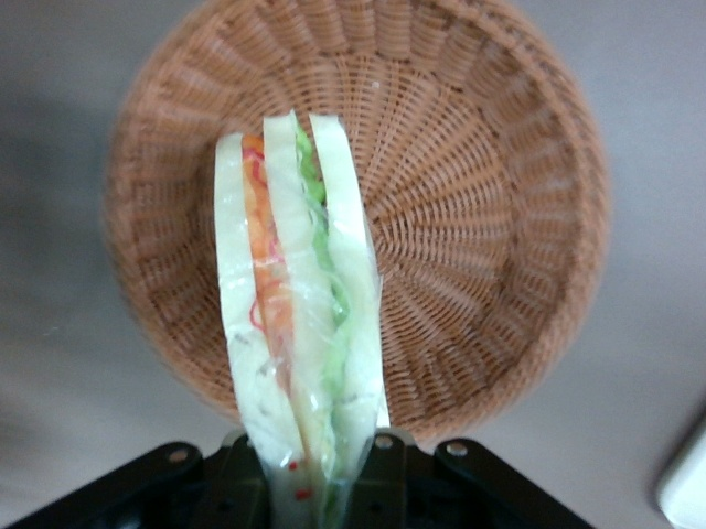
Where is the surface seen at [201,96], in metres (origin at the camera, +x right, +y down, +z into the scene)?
(-0.091, -0.102, 0.250)

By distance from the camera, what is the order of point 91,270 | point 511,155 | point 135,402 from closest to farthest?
point 511,155 < point 91,270 < point 135,402

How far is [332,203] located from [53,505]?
0.095 metres

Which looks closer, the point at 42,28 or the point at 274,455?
the point at 274,455

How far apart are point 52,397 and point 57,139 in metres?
0.219

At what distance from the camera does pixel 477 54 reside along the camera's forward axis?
227 mm

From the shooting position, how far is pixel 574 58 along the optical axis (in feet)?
0.864

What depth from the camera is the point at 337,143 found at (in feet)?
0.410

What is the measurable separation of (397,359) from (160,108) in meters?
0.224

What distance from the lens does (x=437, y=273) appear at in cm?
29.2

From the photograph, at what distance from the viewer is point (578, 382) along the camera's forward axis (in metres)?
0.332

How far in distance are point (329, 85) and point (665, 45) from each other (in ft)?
0.673

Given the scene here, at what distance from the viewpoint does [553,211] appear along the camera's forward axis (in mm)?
251

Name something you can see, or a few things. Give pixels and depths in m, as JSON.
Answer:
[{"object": "sandwich", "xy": [296, 331], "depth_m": 0.107}, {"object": "basket", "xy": [463, 209], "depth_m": 0.276}]

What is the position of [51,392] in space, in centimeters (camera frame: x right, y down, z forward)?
(-26.1, 10.5, 36.4)

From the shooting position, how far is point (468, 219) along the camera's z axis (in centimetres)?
27.8

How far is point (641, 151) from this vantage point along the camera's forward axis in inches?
10.92

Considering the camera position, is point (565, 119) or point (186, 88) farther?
point (186, 88)
